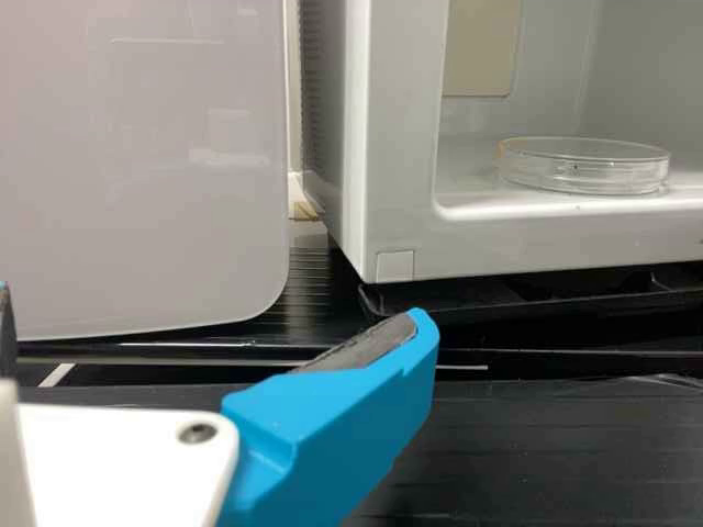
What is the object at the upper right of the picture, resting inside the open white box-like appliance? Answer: It is a clear, round, shallow dish.
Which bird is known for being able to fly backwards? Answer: The hummingbird is known for being able to fly backwards.
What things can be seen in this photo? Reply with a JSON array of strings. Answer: ["clear round dish", "white box-like appliance with an open front", "pale glossy panel", "blue gripper finger with a grey pad", "black surface"]
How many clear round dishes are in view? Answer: Just one.
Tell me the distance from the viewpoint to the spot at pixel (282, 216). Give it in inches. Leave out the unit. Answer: 10.2
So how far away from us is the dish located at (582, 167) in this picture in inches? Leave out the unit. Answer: 11.1
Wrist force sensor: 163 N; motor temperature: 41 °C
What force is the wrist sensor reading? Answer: The wrist force sensor reads 163 N.
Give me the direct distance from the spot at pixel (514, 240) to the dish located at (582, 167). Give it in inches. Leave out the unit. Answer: 2.8
